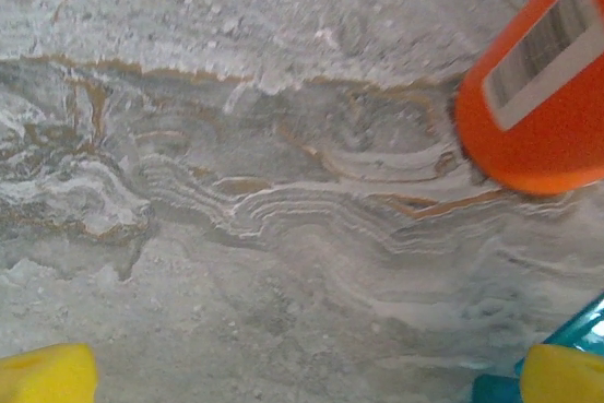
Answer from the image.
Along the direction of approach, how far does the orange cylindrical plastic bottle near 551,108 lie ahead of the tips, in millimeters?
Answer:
32 millimeters
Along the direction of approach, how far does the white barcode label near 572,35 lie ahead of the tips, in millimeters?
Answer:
25 millimeters
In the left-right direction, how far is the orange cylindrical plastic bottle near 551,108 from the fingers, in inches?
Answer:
right 2.2 inches
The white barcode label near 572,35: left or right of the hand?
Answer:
right
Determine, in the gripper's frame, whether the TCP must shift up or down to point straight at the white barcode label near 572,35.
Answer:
up
